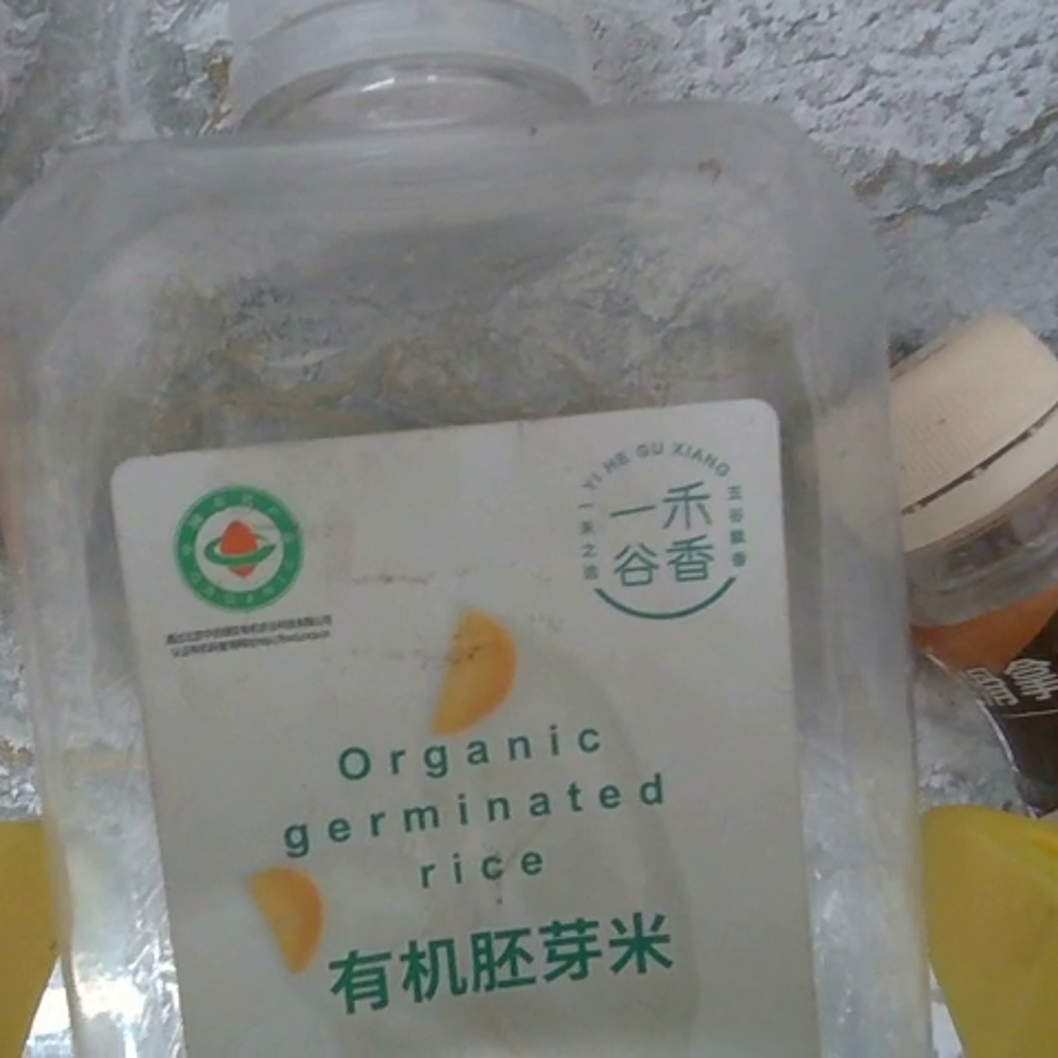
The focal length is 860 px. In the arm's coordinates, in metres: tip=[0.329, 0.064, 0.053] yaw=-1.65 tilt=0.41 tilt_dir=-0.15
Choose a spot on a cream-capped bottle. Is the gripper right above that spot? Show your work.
Cream-capped bottle: at (1006, 519)
Going straight down, the gripper lands at: (479, 752)
Offset right in the image ≈ 0.064 m
Offset up in the image ≈ 0.034 m
Image right, in the arm's axes = (cos(yaw), sin(yaw)) = (cos(-1.65), sin(-1.65)) = (-0.079, -0.997)
Image up, in the arm's axes = (-sin(yaw), cos(yaw)) = (0.997, -0.079)
Move = offset right × image right + offset up × image up = 0.064 × (-0.079, -0.997) + 0.034 × (0.997, -0.079) = (0.029, -0.066) m
Goal = tip + move = (0.329, 0.064) + (0.029, -0.066) = (0.358, -0.002) m
Length of the move = √(0.029² + (-0.066)²) = 0.072 m
Lined up (within 0.02 m)? 0.072 ≥ 0.02, so no
